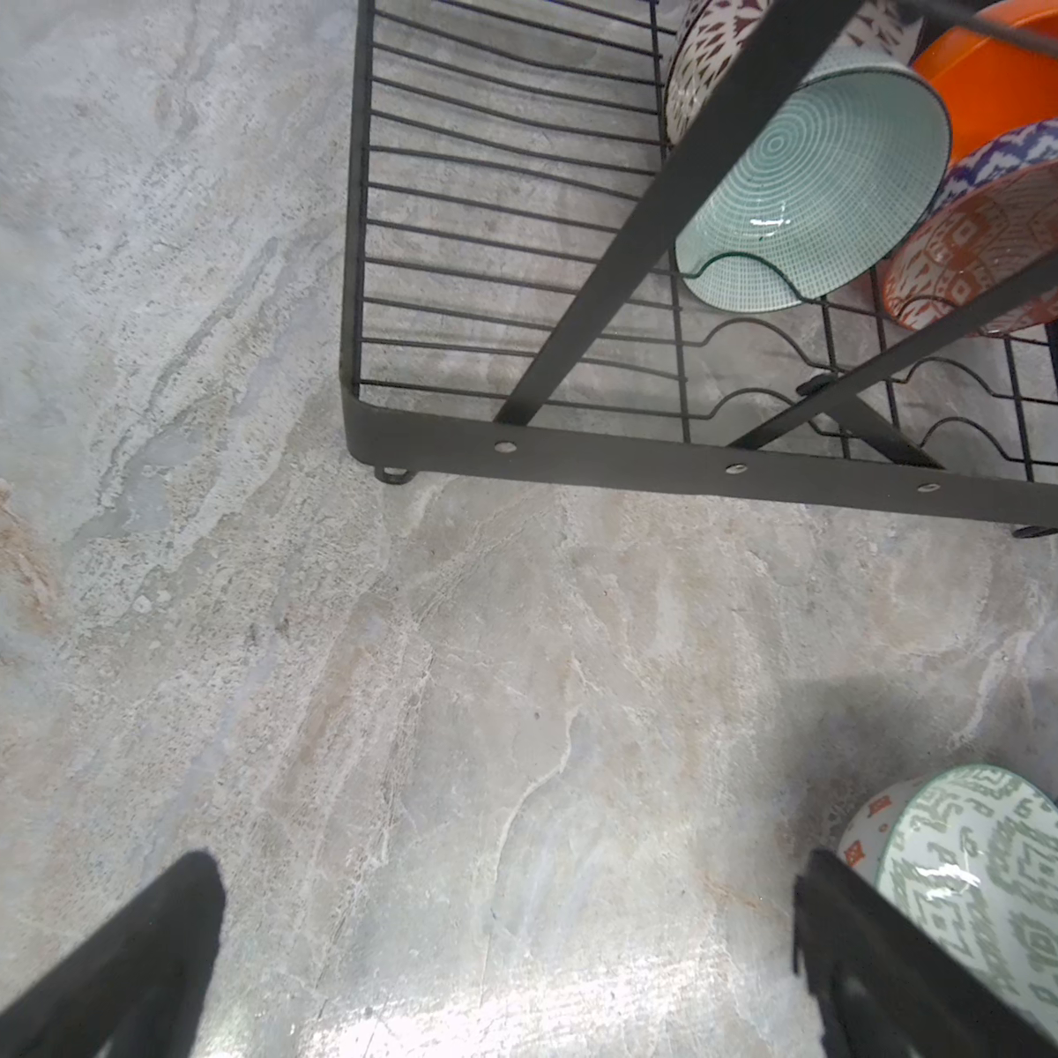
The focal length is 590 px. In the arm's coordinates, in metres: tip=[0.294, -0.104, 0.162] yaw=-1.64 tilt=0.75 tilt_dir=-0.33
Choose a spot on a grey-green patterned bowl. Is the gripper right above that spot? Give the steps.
Grey-green patterned bowl: at (825, 192)
Spot straight below the gripper: (412, 777)
Error right in the image ≈ 0.181 m
Error up in the image ≈ 0.248 m
Image right, in the arm's axes = (cos(yaw), sin(yaw)) = (cos(-1.64), sin(-1.64)) = (-0.069, -0.998)
Image up, in the arm's axes = (-sin(yaw), cos(yaw)) = (0.998, -0.069)
Move = error right × image right + error up × image up = 0.181 × (-0.069, -0.998) + 0.248 × (0.998, -0.069) = (0.235, -0.198) m
New position = tip + move = (0.294, -0.104) + (0.235, -0.198) = (0.529, -0.302) m
Distance to move = √(0.235² + (-0.198)²) = 0.307 m
Lined up (within 0.02 m)? 0.307 ≥ 0.02, so no
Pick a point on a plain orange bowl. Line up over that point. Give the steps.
Plain orange bowl: at (1002, 85)
Spot straight below the gripper: (412, 777)
Error right in the image ≈ 0.286 m
Error up in the image ≈ 0.317 m
Image right, in the arm's axes = (cos(yaw), sin(yaw)) = (cos(-1.64), sin(-1.64)) = (-0.069, -0.998)
Image up, in the arm's axes = (-sin(yaw), cos(yaw)) = (0.998, -0.069)
Move = error right × image right + error up × image up = 0.286 × (-0.069, -0.998) + 0.317 × (0.998, -0.069) = (0.297, -0.307) m
New position = tip + move = (0.294, -0.104) + (0.297, -0.307) = (0.591, -0.411) m
Distance to move = √(0.297² + (-0.307)²) = 0.427 m
Lined up before the move (within 0.02 m)? 0.427 ≥ 0.02, so no
